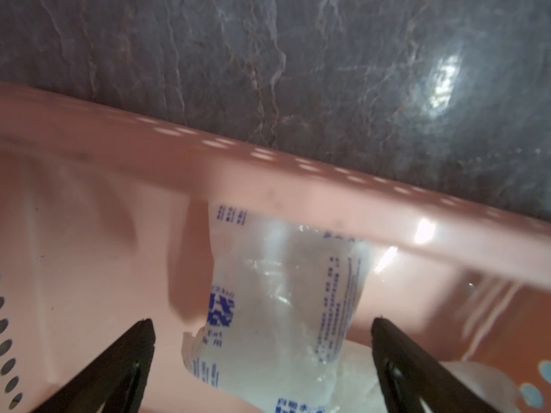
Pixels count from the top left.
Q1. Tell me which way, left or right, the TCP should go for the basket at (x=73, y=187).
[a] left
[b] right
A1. a

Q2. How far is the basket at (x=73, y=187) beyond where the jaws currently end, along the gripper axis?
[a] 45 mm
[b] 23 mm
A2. a

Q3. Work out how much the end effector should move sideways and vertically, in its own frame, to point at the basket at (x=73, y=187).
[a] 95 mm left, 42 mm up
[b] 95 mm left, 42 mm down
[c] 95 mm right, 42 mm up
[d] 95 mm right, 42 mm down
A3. a

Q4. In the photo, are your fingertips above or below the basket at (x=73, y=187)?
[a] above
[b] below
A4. b

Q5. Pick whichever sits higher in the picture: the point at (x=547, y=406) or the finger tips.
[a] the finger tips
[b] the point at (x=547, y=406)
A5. a

